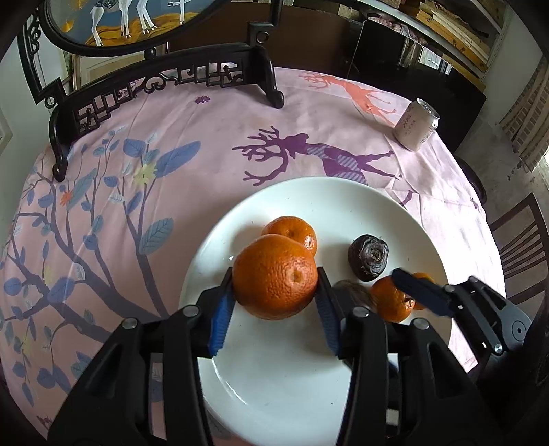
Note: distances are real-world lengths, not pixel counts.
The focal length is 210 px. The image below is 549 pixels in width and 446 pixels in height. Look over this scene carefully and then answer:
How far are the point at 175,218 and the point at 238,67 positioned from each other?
27.4cm

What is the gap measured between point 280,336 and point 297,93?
1.229ft

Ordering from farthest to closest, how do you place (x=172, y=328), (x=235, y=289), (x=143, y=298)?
(x=143, y=298) → (x=235, y=289) → (x=172, y=328)

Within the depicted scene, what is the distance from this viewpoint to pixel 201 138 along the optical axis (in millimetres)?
240

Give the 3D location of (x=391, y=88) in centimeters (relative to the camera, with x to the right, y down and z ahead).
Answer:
(118.1, -130.0, 159.6)

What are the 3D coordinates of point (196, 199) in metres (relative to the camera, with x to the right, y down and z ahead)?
(-0.077, -0.018, 0.197)

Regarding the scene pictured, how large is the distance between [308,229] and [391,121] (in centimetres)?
35.4

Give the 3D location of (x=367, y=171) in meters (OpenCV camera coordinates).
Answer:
(0.122, -0.061, 0.256)

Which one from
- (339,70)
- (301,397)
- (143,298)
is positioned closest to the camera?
(301,397)

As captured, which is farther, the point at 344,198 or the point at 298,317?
the point at 344,198

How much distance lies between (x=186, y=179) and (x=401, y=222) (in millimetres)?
231

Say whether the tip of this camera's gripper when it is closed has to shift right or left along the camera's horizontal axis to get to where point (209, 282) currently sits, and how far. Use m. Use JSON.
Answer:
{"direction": "left", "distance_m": 0.047}

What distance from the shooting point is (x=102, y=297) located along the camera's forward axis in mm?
136

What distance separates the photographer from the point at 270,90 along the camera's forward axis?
295mm

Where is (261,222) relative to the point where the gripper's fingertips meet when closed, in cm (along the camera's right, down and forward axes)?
(-1.1, -3.1, 4.3)

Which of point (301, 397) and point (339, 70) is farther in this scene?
point (339, 70)

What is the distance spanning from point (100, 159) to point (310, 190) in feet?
0.909

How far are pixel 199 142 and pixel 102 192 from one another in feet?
0.448

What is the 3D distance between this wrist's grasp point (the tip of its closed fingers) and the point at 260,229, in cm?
5.1

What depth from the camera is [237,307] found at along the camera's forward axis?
5.93 inches

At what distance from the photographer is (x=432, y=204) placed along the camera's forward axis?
9.64 inches

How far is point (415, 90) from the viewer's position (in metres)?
1.414

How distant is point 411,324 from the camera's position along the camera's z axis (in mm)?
63

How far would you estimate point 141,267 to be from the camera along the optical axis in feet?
0.520

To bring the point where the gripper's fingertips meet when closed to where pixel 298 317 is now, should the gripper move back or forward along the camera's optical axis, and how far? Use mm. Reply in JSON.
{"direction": "forward", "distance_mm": 25}

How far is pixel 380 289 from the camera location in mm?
150

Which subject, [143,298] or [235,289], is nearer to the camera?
[235,289]
